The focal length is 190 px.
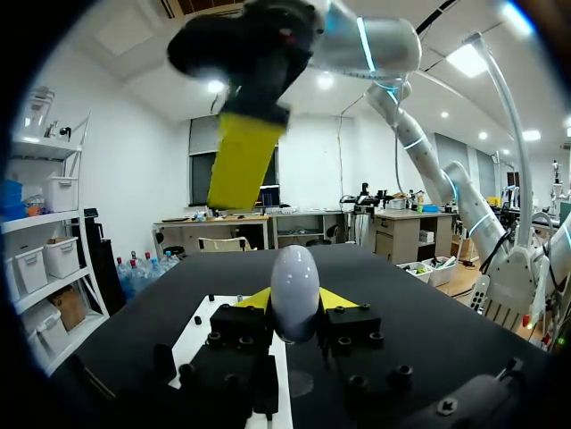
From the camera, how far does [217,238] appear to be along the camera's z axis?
2.642m

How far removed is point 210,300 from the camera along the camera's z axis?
1.042ft

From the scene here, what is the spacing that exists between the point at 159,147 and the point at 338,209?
9.629ft

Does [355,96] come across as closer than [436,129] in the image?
Yes

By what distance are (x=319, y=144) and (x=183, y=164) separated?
2.314 metres

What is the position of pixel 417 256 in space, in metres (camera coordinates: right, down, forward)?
(1.436, 0.447, 1.810)

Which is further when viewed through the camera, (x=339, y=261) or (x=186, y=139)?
(x=186, y=139)

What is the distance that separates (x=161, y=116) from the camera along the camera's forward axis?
207.5 cm

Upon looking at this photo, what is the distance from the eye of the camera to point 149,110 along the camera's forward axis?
175.2 centimetres

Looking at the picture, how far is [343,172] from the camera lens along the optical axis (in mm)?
2792

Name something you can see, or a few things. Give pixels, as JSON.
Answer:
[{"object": "closed earbud case", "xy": [294, 276]}]

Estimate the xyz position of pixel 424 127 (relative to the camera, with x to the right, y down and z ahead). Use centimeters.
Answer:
(258.3, -180.7, 275.1)

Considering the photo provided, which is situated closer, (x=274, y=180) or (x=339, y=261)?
(x=339, y=261)

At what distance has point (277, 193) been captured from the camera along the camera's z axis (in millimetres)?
2611

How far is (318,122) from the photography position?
2762 mm

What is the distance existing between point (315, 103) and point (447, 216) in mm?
2433

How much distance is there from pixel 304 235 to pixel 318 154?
4.153 feet

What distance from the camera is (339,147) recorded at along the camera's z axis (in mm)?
2775
